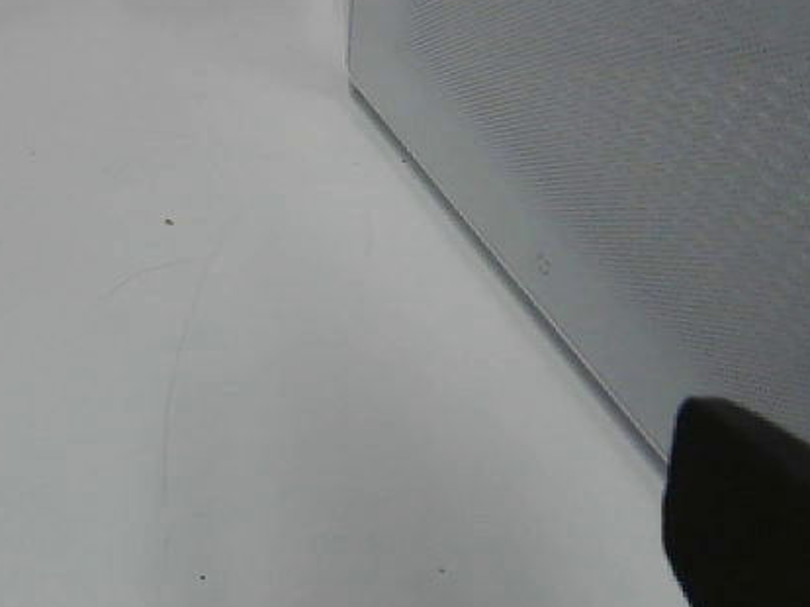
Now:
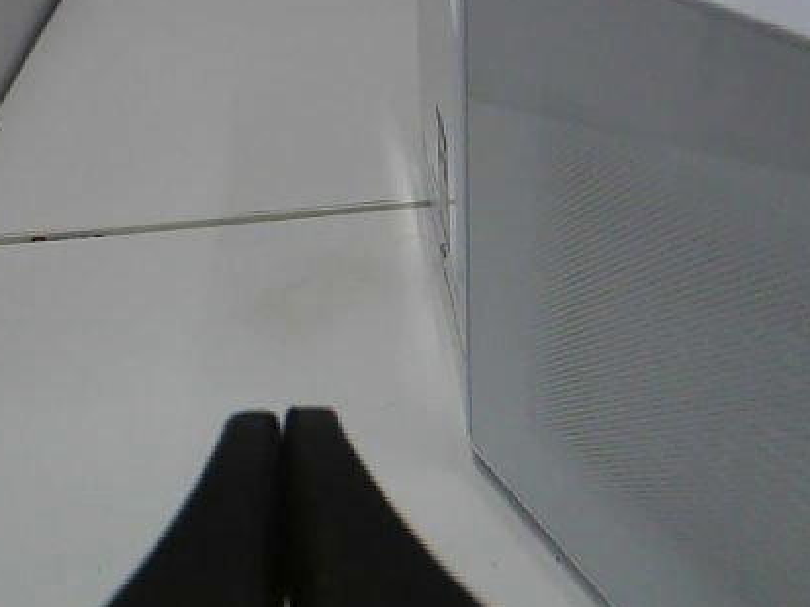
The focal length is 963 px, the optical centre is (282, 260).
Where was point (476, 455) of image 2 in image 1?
[352, 86]
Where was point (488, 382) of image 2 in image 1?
[365, 17]
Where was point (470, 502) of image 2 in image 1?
[342, 119]
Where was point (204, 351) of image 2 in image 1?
out of view
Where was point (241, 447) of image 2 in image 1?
on the gripper
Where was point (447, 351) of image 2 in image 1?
[338, 6]
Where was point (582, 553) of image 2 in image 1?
[422, 152]
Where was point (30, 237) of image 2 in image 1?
out of view
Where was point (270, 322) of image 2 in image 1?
out of view
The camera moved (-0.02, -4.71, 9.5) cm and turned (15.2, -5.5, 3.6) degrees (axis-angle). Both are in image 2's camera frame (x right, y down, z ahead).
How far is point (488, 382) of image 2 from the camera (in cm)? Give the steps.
In image 1: (365, 17)
Lens distortion: small
Corrected for the turn = (365, 17) rotated by (-15.2, 5.5, -3.6) degrees = (448, 269)
Disparity in y = 269 - 382 = -113 px
Pixels from centre = 269 - 260 = 9 px
Depth = (focal length * move down - pixels from centre * move ahead) / disparity = (963 * (-4.71) - 9 * 9.5) / (-113) = (-4535.73 - 85.5) / (-113) = -4621.23 / (-113) = 40.9 cm
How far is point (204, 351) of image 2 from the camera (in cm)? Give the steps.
In image 1: out of view, so can't triangulate
Estimated depth ≈ 54.4 cm
